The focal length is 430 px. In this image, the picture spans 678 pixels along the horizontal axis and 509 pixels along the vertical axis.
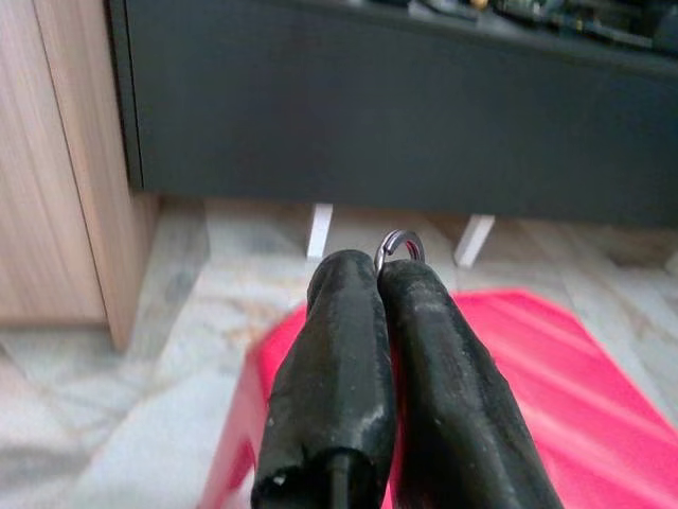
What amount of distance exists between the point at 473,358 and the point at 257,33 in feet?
2.02

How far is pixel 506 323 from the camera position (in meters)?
0.32

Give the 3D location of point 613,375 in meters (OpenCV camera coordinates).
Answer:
(0.197, 0.093, 0.303)

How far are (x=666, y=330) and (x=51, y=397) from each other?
51.76 inches

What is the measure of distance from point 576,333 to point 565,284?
2.896 ft

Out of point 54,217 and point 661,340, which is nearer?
point 54,217

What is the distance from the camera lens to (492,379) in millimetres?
61

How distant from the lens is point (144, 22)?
1.796 feet

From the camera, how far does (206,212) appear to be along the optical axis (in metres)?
1.03

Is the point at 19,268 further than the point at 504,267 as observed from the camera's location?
No

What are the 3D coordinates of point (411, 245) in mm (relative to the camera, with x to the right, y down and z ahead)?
(24, 0, 143)

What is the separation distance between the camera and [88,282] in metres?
0.60

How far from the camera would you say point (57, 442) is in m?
0.59

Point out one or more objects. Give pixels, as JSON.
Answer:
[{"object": "small silver key ring", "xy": [399, 246]}]

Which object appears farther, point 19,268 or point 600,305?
point 600,305

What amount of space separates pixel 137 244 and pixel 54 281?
0.612 ft

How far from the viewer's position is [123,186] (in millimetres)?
656

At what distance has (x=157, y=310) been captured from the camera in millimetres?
793
